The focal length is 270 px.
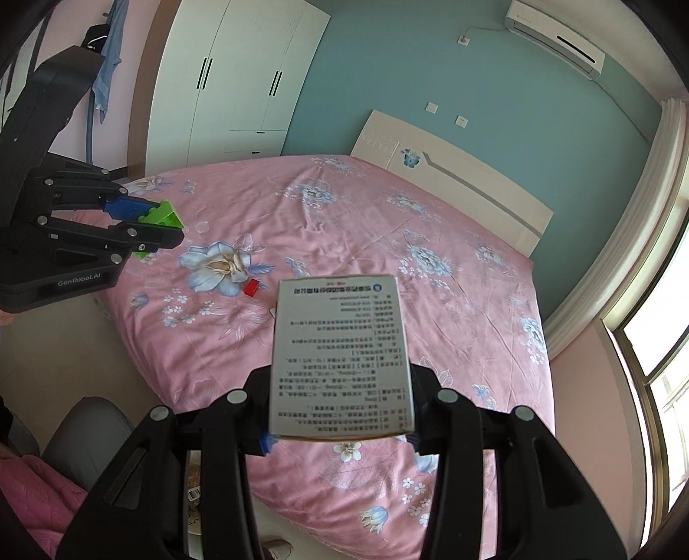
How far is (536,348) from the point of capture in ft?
2.822

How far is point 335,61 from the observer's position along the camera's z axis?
6.561 ft

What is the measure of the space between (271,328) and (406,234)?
2.830 feet

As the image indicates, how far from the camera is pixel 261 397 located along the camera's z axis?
0.254ft

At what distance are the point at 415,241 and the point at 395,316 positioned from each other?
1172mm

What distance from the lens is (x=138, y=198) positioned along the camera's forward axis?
0.471 ft

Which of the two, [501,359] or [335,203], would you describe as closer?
[501,359]

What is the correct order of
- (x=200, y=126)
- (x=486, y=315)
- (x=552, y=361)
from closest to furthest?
(x=486, y=315)
(x=552, y=361)
(x=200, y=126)

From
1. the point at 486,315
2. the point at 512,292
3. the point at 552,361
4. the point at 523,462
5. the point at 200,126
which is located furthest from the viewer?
the point at 200,126

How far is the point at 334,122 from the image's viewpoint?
230.1 cm

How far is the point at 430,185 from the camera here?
204.0 cm

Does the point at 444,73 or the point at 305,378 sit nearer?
the point at 305,378

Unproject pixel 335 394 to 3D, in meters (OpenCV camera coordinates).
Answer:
(-0.003, 0.033, 0.072)

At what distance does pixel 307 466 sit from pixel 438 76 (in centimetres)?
256.0

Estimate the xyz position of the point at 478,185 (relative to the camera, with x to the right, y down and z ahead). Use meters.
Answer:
(1.081, -0.765, 1.855)

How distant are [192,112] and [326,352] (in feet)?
7.551

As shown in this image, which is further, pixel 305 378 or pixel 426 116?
pixel 426 116

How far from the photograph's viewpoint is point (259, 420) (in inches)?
2.73

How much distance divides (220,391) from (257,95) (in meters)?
2.500

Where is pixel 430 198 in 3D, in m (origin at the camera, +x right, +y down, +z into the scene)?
(0.667, -0.635, 1.936)

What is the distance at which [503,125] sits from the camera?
158.6 centimetres

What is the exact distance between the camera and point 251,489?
0.348 metres

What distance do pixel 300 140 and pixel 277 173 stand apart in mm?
1606
